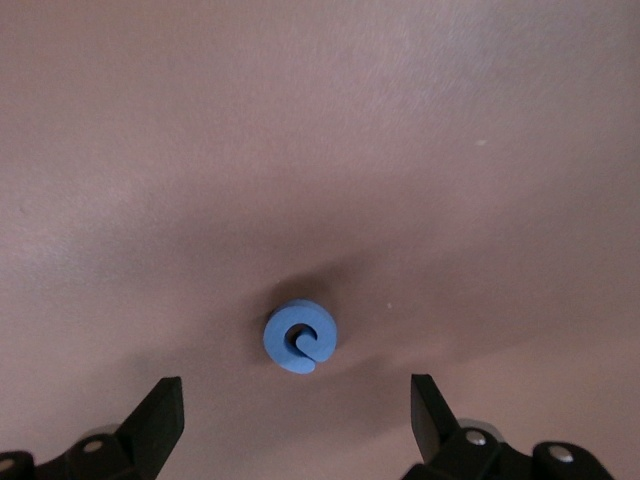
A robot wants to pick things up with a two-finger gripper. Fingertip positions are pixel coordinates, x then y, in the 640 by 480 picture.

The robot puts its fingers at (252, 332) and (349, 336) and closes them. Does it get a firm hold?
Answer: Yes

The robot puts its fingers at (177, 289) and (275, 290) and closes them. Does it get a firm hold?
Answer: No

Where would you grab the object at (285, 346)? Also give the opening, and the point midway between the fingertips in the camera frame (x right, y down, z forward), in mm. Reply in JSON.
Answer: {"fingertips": [[242, 324], [359, 343]], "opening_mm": 53, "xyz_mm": [-10, 41, 174]}

